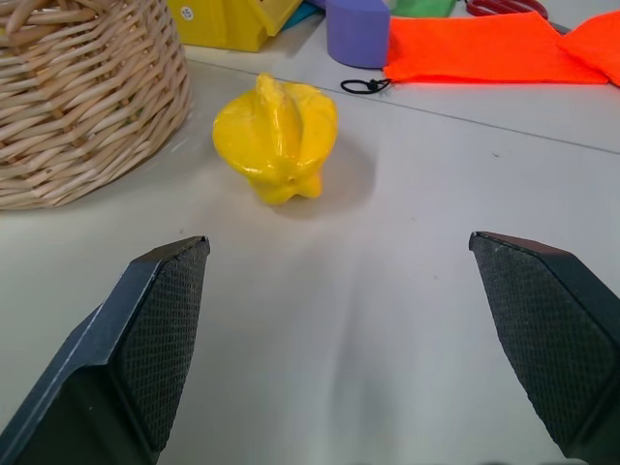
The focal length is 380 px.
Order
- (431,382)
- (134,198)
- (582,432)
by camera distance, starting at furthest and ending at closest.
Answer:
(134,198) → (431,382) → (582,432)

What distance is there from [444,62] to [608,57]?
0.468 feet

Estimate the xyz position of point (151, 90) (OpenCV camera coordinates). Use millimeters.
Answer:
(-94, -87, 235)

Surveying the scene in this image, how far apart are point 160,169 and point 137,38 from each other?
7.7cm

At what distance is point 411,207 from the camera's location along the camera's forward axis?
0.227 m

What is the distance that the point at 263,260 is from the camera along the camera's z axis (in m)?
0.200

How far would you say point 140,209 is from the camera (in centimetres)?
22.2

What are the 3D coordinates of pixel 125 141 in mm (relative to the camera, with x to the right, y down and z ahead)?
(-108, -54, 230)

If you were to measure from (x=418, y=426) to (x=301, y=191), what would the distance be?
12.8 centimetres

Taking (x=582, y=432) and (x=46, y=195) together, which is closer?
(x=582, y=432)

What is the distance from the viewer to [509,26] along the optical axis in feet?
1.329

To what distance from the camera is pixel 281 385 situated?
15.6 cm

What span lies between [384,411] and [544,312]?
9.7cm

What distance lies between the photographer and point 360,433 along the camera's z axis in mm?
144

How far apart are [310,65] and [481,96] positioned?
0.155 meters

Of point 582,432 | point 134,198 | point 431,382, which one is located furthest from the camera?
point 134,198

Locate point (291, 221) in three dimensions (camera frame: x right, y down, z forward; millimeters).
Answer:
(-8, -6, 221)

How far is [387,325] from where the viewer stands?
17.5cm

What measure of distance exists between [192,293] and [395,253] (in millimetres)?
137

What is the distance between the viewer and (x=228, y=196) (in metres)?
0.233

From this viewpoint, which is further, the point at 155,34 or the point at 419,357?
the point at 155,34

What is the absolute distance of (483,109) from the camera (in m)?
0.311

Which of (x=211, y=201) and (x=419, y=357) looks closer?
(x=419, y=357)
